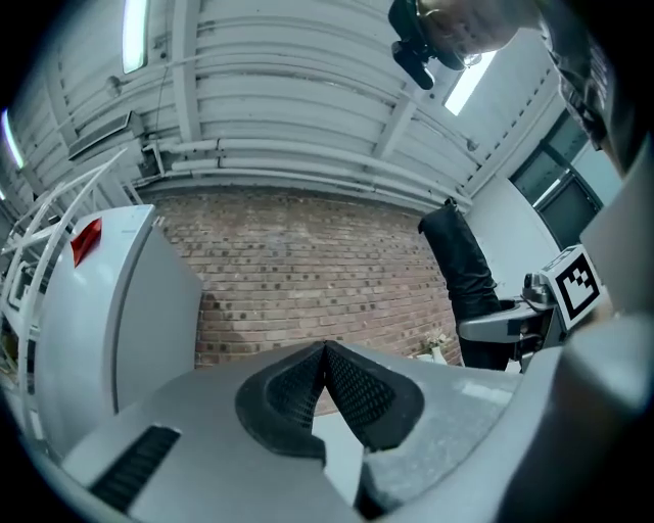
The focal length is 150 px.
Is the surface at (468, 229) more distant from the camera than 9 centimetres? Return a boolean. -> True
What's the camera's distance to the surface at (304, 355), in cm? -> 8.6 centimetres
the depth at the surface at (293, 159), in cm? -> 132.7 centimetres
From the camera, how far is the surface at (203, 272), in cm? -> 85.5 centimetres
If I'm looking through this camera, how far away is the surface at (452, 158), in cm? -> 156.3 centimetres
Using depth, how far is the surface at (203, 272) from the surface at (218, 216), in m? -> 0.516 metres
